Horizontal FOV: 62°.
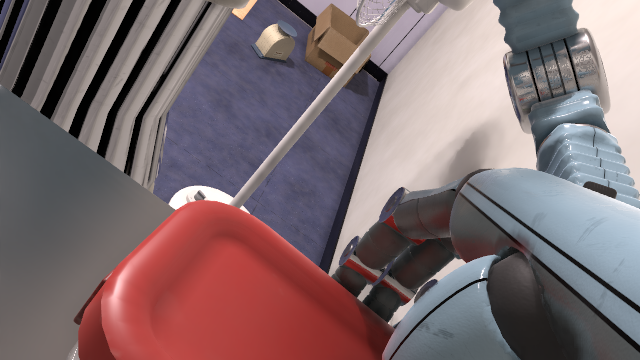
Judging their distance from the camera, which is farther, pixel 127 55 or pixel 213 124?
pixel 213 124

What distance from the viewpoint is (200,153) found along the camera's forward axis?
1.86 metres

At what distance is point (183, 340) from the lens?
157mm

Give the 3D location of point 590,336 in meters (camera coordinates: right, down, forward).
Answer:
(0.039, 0.022, 0.076)

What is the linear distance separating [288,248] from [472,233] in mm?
105

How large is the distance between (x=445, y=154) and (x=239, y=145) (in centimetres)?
84.5

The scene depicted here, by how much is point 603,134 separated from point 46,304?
457 millimetres

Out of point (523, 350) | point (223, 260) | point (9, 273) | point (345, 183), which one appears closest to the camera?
point (523, 350)

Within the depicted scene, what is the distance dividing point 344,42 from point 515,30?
2.41 metres

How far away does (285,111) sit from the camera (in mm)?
2436

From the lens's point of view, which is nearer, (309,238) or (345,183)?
(309,238)

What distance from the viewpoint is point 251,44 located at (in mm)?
2659

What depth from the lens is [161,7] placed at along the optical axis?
20.56 inches

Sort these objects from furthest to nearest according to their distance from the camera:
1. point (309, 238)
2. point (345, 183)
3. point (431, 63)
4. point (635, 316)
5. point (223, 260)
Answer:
point (431, 63)
point (345, 183)
point (309, 238)
point (223, 260)
point (635, 316)

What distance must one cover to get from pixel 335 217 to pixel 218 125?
1.901 ft

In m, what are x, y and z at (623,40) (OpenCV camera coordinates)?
(0.612, -0.281, 1.071)

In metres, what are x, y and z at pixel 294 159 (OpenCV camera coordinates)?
(-0.106, -0.085, 2.213)

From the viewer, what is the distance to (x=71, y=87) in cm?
55.4

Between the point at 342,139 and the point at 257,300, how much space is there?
242.8cm

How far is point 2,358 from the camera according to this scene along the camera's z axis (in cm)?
20.9

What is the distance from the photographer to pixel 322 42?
9.396 feet

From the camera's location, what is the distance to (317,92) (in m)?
2.78
